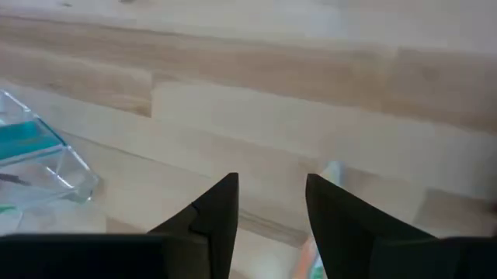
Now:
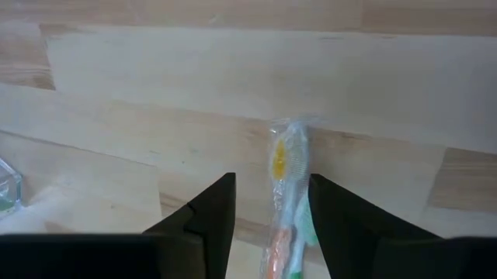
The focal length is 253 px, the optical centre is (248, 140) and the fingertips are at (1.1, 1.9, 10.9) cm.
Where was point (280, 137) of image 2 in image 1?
[324, 171]
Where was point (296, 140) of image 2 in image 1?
[334, 174]
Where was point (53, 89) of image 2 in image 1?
[149, 116]
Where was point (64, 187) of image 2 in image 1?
[133, 189]
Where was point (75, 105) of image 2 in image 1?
[165, 130]
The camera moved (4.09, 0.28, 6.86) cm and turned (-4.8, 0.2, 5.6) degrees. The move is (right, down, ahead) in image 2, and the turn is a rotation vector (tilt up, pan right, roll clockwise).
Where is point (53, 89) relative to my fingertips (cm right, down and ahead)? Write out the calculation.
In image 1: (149, 116)
Lens distortion: small
With the camera's turn undone = (149, 116) rotated by (4.8, -0.2, -5.6) degrees = (144, 104)
Shift in x = 144 - 53 = 91 px
Pixels from centre = 144 - 248 = -104 px
Depth = (focal length × move right - pixels from centre × move ahead) / shift = (253 × 4.09 - (-104) × 6.86) / 91 = (1034.77 - (-713.44)) / 91 = 1748.21 / 91 = 19.2 cm
Right of the camera ≈ -15.1 cm
Down from the camera ≈ -3.9 cm
Offset = (right, down, depth) - fingertips = (-15.1, -3.9, 19.2) - (1.1, 1.9, 10.9) = (-16.2, -5.8, 8.3) cm
Between the fingers? no
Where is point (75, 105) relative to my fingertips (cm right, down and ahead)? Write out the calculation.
In image 1: (165, 130)
Lens distortion: small
With the camera's turn undone = (165, 130) rotated by (4.8, -0.2, -5.6) degrees = (162, 117)
Shift in x = 162 - 75 = 87 px
Pixels from centre = 162 - 248 = -86 px
Depth = (focal length × move right - pixels from centre × move ahead) / shift = (253 × 4.09 - (-86) × 6.86) / 87 = (1034.77 - (-589.96)) / 87 = 1624.73 / 87 = 18.7 cm
Right of the camera ≈ -13.0 cm
Down from the camera ≈ -2.6 cm
Offset = (right, down, depth) - fingertips = (-13.0, -2.6, 18.7) - (1.1, 1.9, 10.9) = (-14.1, -4.5, 7.8) cm
Between the fingers? no
